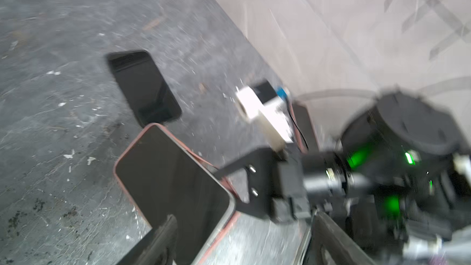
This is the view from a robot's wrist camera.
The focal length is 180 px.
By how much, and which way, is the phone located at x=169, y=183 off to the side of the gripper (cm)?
7 cm to the left
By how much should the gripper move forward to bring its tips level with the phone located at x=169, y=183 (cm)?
Approx. 7 cm
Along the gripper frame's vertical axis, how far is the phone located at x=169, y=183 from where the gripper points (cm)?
4 cm down
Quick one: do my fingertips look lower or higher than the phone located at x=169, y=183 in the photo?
Lower
